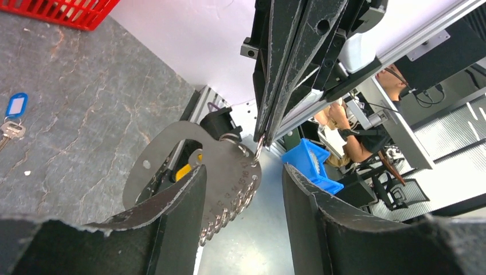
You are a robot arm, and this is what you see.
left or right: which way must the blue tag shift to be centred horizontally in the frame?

Right

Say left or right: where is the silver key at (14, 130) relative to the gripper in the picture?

Left

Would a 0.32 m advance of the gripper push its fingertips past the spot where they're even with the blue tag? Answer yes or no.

Yes

